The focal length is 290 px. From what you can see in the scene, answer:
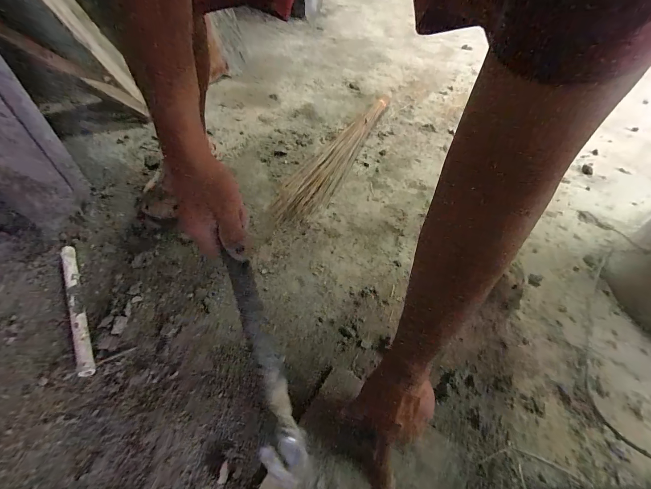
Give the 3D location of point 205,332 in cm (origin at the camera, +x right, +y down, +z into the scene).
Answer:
(-20.9, 15.3, 51.3)

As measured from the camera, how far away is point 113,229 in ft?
2.167

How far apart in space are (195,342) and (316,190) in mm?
448

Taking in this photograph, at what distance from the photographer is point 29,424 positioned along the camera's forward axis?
0.424m

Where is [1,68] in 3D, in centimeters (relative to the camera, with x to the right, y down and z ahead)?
(-50.2, -27.2, 45.3)

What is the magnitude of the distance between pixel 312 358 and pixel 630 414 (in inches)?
20.24

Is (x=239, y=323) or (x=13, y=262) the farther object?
(x=13, y=262)

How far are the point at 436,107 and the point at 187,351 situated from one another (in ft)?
3.769

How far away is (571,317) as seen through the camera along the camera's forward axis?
1.854 feet

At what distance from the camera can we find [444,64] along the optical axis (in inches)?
56.98

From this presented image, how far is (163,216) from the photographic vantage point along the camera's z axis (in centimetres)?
65.5

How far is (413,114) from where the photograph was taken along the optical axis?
106.9 centimetres

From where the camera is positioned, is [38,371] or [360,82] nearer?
[38,371]

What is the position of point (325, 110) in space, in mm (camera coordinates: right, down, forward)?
(-1, -481, 1051)

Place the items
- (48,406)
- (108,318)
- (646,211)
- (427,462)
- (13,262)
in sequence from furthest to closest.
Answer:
(646,211), (13,262), (108,318), (48,406), (427,462)

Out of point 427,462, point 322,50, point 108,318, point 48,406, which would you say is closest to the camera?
point 427,462

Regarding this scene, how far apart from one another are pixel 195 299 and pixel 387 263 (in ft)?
1.276

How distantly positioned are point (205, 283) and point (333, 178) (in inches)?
16.72

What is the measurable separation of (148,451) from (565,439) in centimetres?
60.1

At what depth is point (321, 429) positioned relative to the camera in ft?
1.379

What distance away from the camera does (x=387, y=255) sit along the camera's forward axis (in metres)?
0.642

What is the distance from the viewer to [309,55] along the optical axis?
1.450 meters
